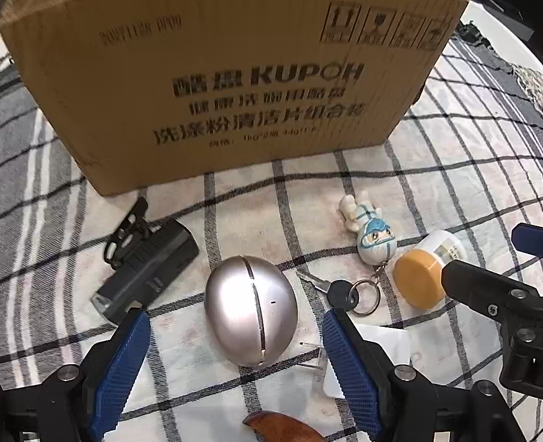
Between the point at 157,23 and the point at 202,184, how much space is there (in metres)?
0.13

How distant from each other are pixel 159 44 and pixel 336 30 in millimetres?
80

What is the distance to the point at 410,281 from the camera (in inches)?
7.17

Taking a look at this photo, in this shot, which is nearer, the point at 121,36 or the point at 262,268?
the point at 121,36

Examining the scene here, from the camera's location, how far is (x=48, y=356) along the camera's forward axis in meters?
0.15

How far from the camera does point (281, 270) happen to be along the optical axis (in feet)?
0.64

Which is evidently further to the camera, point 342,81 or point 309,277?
point 309,277

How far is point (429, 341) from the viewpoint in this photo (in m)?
0.19

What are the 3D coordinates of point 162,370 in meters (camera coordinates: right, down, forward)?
(-0.064, 0.090, 0.159)

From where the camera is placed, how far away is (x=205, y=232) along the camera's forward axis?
199 millimetres

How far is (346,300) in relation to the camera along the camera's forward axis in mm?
188

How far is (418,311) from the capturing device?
0.638 ft

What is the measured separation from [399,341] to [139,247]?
16.4cm

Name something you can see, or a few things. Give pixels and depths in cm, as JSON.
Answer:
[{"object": "silver egg-shaped case", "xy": [251, 309], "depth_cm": 15.4}, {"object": "open cardboard box", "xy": [230, 85], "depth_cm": 14.0}, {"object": "yellow lid", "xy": [426, 269], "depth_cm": 16.7}, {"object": "key", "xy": [372, 234], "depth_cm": 18.8}]

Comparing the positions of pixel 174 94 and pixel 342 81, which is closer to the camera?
pixel 174 94

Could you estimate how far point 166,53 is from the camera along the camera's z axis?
11.0 cm

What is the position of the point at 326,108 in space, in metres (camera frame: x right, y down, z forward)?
(0.035, -0.070, 0.180)

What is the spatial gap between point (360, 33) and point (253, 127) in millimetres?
84
